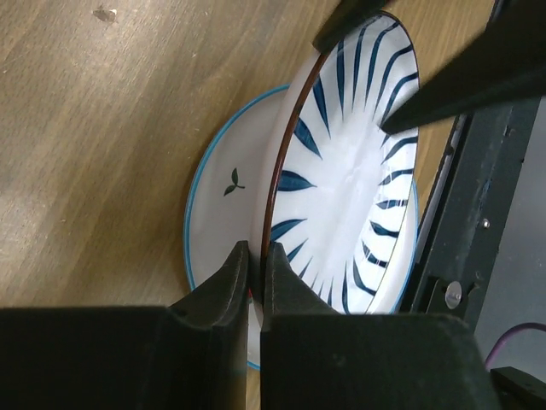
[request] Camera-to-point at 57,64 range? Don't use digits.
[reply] Seventeen centimetres
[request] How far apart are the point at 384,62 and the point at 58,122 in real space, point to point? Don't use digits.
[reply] Eighteen centimetres
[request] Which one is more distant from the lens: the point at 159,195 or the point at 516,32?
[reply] The point at 159,195
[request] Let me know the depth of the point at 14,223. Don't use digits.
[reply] Sixteen centimetres
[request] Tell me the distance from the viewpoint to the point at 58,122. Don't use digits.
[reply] Seventeen centimetres
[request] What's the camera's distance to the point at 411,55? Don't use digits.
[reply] Twenty centimetres
